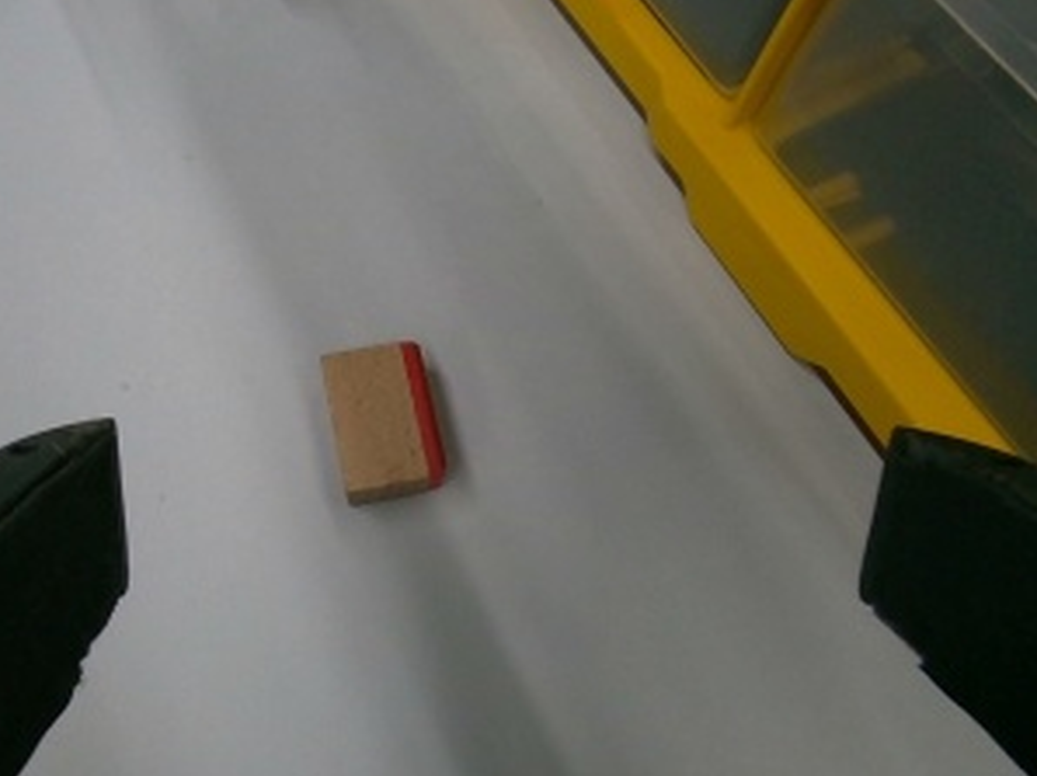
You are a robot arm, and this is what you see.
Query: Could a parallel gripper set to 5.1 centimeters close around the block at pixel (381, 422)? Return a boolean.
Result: true
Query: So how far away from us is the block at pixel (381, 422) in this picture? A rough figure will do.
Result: 7 inches
